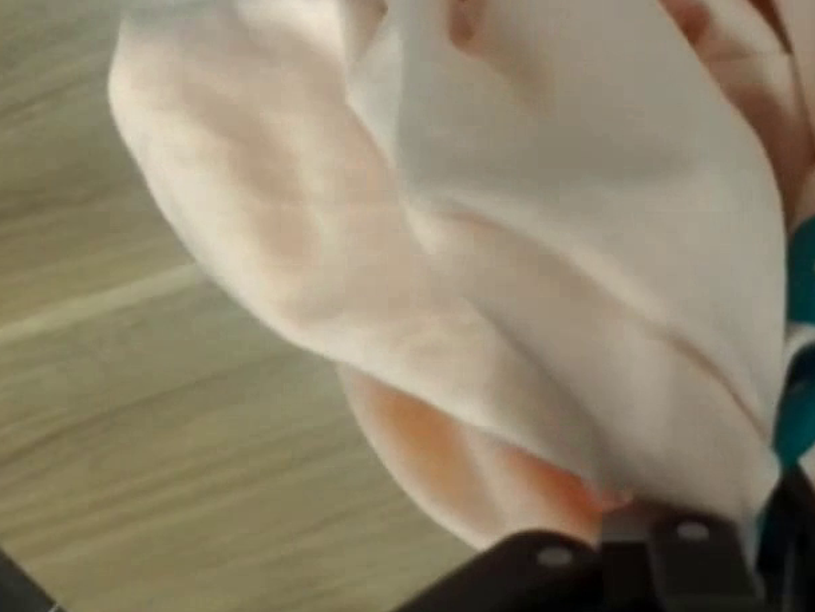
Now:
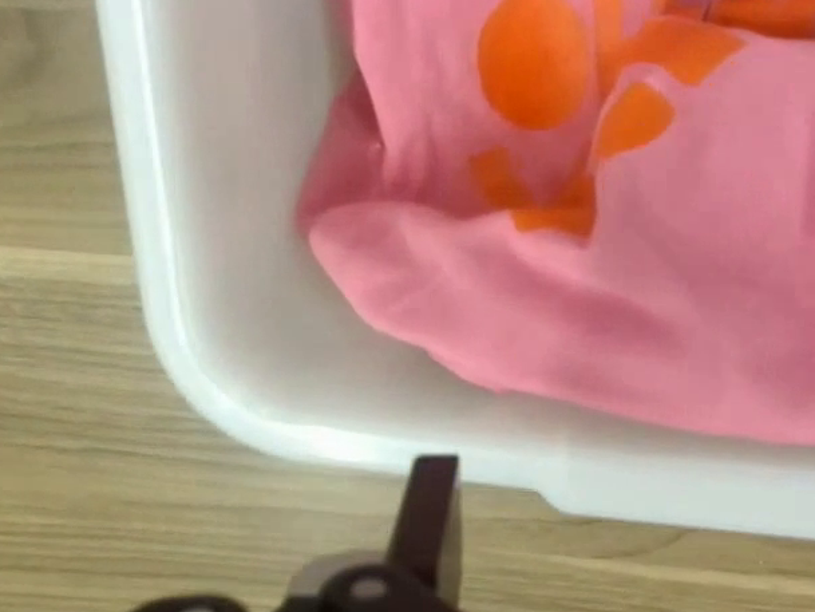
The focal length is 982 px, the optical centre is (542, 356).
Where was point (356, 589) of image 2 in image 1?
on the gripper
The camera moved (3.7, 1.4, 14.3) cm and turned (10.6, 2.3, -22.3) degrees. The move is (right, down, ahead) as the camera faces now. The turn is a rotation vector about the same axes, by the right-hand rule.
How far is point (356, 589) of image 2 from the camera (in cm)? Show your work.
Same point in image 1: it moves with the camera, so can't triangulate
Depth ≈ 11.3 cm
